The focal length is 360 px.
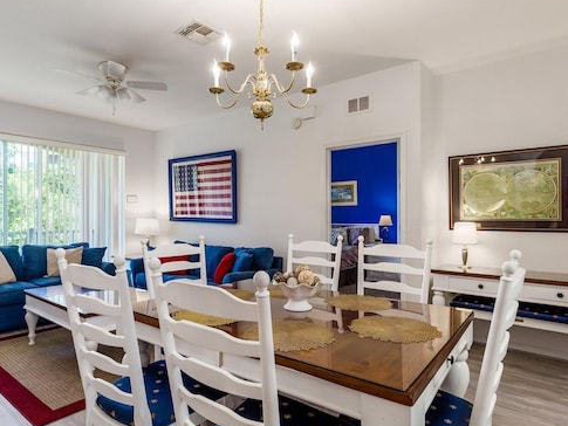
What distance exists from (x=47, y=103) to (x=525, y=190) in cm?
537

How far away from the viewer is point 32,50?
9.96 ft

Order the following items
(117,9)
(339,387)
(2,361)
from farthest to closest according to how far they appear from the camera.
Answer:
(2,361), (117,9), (339,387)

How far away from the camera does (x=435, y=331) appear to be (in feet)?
4.81

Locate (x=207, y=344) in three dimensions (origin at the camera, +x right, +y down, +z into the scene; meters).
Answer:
(-0.22, 0.38, 1.01)

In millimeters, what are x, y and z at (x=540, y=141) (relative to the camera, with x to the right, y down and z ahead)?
(2166, -608, 3134)

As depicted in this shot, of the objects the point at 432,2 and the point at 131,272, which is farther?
the point at 131,272

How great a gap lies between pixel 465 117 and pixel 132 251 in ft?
16.1

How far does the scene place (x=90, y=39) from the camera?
2850 mm

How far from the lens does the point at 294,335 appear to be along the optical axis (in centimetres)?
139

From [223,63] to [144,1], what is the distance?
3.68ft

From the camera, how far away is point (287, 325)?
151 centimetres

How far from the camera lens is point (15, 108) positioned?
4.43 metres

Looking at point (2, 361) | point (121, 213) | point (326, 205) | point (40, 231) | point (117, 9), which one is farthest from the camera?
point (121, 213)

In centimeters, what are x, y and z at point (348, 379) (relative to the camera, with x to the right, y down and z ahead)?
(19, 49, 106)

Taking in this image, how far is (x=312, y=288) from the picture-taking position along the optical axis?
67.3 inches

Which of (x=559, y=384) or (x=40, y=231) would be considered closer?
(x=559, y=384)

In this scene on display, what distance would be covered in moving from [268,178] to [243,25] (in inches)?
81.2

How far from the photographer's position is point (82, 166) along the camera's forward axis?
5.20 m

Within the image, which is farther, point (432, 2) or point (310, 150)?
point (310, 150)

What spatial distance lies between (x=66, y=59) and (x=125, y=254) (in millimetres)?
3243

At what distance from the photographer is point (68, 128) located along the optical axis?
4958 mm

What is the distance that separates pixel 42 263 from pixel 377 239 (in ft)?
15.8
